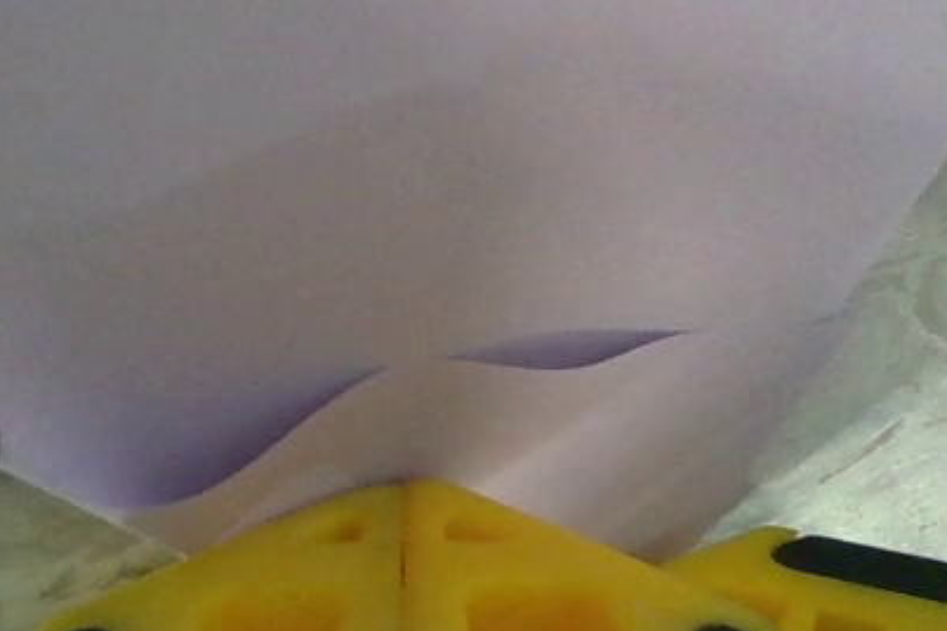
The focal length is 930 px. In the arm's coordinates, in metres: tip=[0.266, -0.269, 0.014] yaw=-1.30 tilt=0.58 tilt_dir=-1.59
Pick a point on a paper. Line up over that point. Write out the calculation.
Paper: pixel (491, 15)
Spot straight below the gripper: (389, 525)
Error right in the picture ≈ 0.007 m
Error up in the picture ≈ 0.055 m
Picture right, in the arm's axes = (cos(yaw), sin(yaw)) = (cos(-1.30), sin(-1.30)) = (0.267, -0.964)
Picture up, in the arm's axes = (-sin(yaw), cos(yaw)) = (0.964, 0.267)
Move = error right × picture right + error up × picture up = 0.007 × (0.267, -0.964) + 0.055 × (0.964, 0.267) = (0.055, 0.008) m
New position = tip + move = (0.266, -0.269) + (0.055, 0.008) = (0.321, -0.261) m
Distance to move = √(0.055² + 0.008²) = 0.056 m
Lined up already (within 0.02 m)? 0.056 ≥ 0.02, so no
